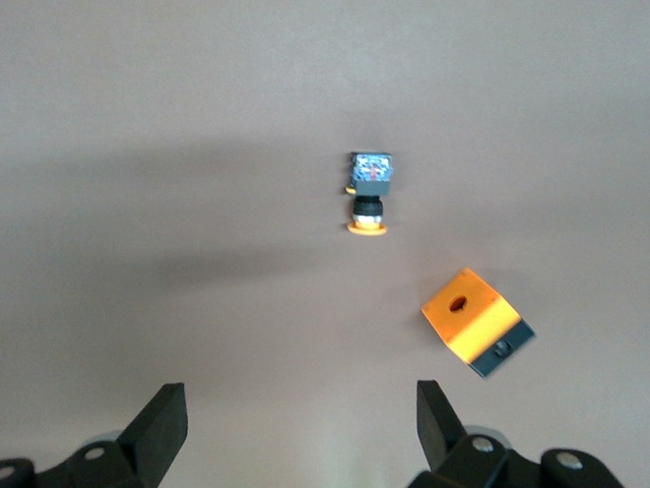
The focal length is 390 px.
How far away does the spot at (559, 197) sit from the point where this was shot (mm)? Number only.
418

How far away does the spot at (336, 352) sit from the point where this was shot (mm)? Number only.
451

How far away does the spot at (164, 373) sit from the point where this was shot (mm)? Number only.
432

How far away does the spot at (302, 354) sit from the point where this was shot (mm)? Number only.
446

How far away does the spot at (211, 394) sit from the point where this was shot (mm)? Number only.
449

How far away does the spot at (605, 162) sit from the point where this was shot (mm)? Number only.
410

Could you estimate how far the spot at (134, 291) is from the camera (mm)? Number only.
396

